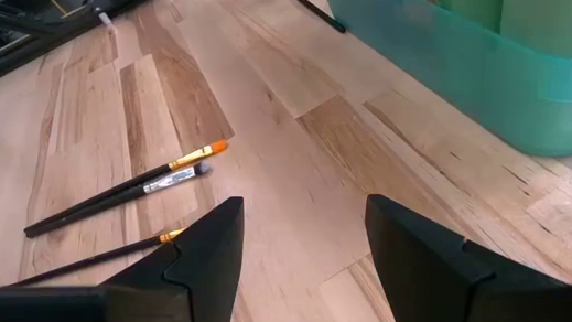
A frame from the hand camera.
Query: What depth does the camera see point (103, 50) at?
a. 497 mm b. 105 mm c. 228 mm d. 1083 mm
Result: a
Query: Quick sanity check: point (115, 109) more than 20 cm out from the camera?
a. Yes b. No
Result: a
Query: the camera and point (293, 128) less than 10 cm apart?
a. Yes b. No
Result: b
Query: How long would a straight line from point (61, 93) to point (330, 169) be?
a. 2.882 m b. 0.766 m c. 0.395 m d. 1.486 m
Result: c
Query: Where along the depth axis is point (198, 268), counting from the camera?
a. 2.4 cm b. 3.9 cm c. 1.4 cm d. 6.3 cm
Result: d
